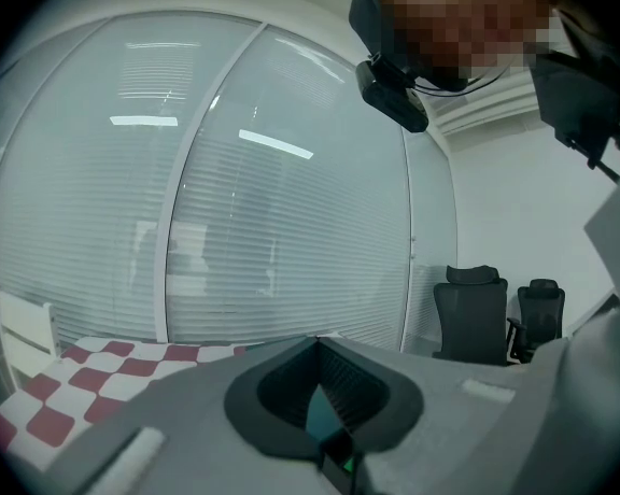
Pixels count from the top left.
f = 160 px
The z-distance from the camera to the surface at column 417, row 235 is 0.824 metres.
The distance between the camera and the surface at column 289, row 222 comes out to 0.483 metres.
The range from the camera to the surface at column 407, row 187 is 0.809 metres.
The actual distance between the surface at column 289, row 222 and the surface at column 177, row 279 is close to 0.342 metres.
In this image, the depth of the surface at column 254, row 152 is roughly 0.443 metres.
